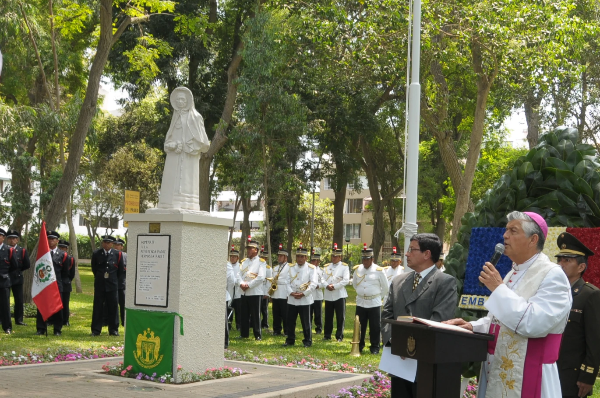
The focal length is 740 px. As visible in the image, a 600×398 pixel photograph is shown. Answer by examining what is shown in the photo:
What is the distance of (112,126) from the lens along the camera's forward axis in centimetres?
3498

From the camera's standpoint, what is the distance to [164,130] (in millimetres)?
29261

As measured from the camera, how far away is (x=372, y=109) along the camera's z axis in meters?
27.3

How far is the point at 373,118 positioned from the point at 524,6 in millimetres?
10716

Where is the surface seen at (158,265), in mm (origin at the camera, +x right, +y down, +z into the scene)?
(-1638, 787, 8823)

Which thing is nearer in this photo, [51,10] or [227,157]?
[51,10]

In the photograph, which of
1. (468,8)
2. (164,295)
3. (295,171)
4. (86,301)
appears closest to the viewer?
(164,295)

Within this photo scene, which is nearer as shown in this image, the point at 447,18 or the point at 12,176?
the point at 447,18

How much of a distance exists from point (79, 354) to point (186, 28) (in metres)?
15.2

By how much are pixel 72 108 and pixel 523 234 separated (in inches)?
771

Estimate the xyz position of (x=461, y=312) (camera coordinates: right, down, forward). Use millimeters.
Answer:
(1490, 1050, 6708)

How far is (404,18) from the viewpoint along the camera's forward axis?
17.1m

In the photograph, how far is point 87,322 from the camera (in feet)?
58.6

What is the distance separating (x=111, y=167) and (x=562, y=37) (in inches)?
1041

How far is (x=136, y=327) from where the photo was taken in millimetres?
8944

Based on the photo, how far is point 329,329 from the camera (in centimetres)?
1605

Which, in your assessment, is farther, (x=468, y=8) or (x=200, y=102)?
(x=200, y=102)

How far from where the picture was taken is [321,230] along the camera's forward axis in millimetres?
56012

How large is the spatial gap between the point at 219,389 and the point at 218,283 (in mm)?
1466

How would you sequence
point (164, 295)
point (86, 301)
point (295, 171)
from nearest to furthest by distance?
1. point (164, 295)
2. point (86, 301)
3. point (295, 171)

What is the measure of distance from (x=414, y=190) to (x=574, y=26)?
12.4 meters

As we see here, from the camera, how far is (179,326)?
856cm

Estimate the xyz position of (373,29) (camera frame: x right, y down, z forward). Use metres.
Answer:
(1.69, -3.86, 17.20)
